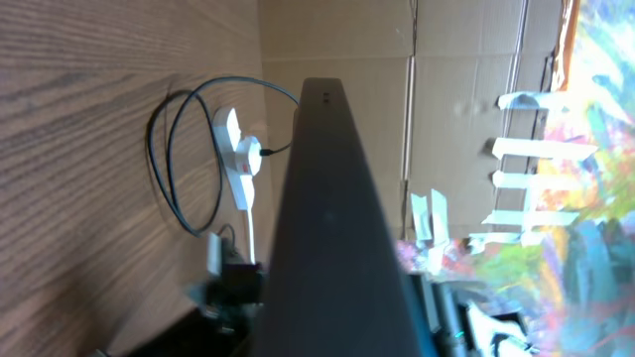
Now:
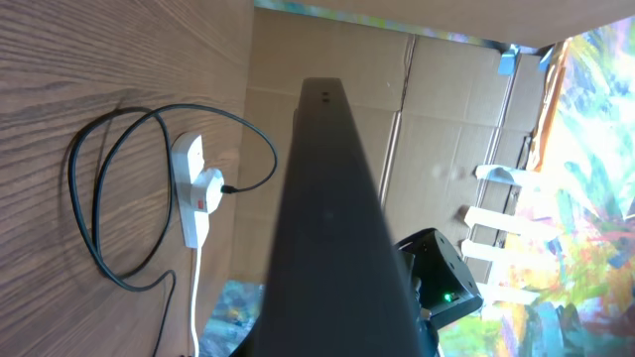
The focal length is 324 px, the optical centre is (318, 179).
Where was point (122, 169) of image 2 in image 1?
[181, 142]
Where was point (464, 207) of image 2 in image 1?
[491, 140]
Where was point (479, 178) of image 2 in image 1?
[503, 109]
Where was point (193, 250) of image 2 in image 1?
[244, 212]
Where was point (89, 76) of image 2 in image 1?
[146, 67]
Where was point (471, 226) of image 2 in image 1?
[500, 157]
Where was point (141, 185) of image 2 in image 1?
[196, 156]
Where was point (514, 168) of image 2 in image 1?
[538, 91]
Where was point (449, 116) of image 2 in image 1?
[464, 51]
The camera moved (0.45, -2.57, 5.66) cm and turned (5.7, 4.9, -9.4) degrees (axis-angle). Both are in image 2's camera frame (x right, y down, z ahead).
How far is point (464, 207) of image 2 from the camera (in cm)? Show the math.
In image 1: (491, 140)
Lens distortion: small
Without the rotation = (491, 140) rotated by (-5.7, -4.9, 9.4) degrees = (458, 198)
Disparity in y = 198 - 207 = -9 px, too small to triangulate
Depth ≈ 101.8 cm
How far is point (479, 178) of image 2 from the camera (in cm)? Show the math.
In image 1: (503, 109)
Lens distortion: small
Without the rotation = (503, 109) rotated by (-5.7, -4.9, 9.4) degrees = (472, 171)
Disparity in x = 472 - 479 = -7 px, too small to triangulate
Depth ≈ 99.7 cm
